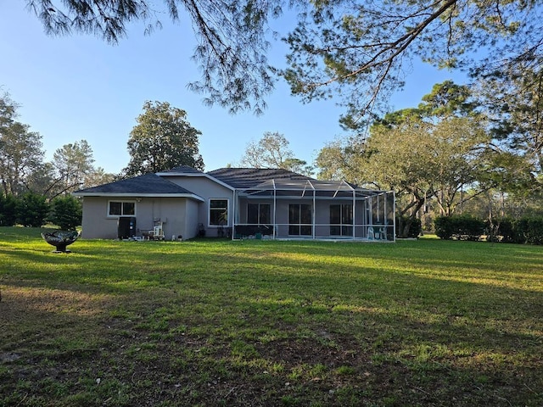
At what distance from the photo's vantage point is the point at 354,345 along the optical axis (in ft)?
10.5

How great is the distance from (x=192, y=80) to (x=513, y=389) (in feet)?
17.1

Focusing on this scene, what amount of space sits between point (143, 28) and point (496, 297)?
6.44 m

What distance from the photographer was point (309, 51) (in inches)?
240

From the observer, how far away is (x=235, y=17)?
16.1ft

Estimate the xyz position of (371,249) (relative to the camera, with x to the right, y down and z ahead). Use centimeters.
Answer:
(346, 160, 1182)

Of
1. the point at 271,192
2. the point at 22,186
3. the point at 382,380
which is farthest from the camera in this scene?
the point at 22,186

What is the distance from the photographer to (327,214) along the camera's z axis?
1861 cm

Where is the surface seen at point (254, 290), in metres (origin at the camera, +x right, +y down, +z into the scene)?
(-0.25, 1.32, 5.18)

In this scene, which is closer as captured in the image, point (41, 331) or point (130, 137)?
point (41, 331)

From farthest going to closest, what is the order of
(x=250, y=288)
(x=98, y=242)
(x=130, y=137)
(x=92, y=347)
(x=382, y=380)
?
(x=130, y=137)
(x=98, y=242)
(x=250, y=288)
(x=92, y=347)
(x=382, y=380)

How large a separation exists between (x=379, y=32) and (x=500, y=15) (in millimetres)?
2025

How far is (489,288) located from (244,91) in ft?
17.4

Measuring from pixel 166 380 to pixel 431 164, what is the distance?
64.2ft

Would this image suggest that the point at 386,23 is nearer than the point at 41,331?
No

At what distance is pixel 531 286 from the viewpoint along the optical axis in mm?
6195

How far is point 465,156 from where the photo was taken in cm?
2003

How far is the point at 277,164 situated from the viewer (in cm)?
3566

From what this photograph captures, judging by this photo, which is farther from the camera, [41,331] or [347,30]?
[347,30]

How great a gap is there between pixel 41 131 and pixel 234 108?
43.0 metres

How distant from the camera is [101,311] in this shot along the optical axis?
402 centimetres

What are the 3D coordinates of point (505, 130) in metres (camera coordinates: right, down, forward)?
(4.93, -1.55, 7.20)

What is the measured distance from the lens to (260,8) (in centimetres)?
487
